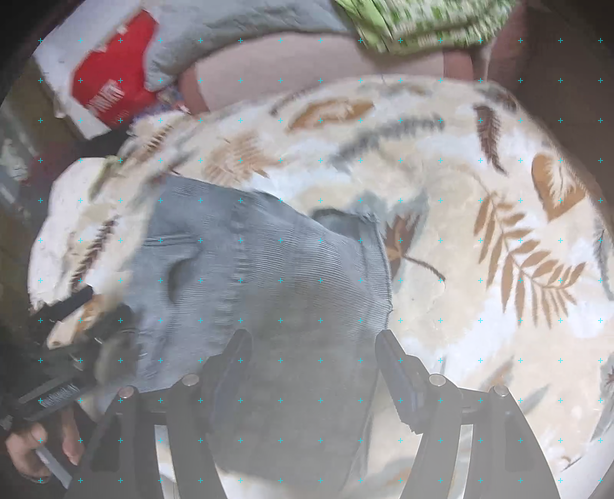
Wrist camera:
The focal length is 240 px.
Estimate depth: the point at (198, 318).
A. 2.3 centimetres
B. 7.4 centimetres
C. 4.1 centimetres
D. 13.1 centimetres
D.
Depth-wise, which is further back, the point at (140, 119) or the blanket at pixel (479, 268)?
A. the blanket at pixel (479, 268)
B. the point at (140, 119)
B.
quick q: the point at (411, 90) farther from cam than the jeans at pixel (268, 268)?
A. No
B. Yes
B.
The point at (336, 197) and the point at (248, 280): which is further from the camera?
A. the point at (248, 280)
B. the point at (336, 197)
B.
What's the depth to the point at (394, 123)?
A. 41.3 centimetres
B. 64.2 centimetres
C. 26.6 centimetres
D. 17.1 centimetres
C.
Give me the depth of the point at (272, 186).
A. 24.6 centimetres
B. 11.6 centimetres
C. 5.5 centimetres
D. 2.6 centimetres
A.
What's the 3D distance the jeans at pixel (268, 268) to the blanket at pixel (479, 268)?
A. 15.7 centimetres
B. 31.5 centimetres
A.
